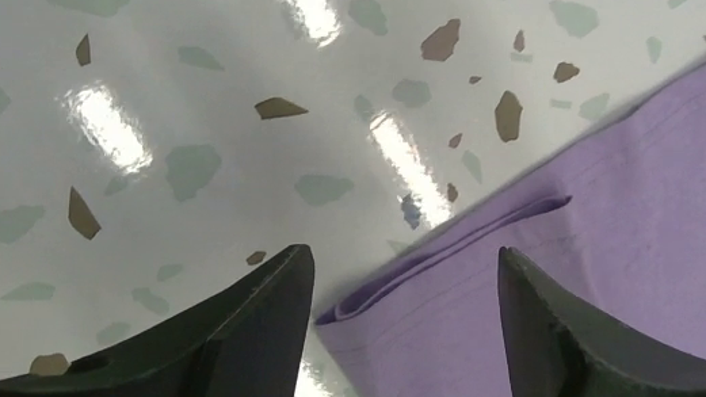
For alignment with the cloth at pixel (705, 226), what lateral step should the arm take?
=> 5.7 in right.
In the direction the gripper is pointing, how far off is the cloth?
=> 2.9 in.
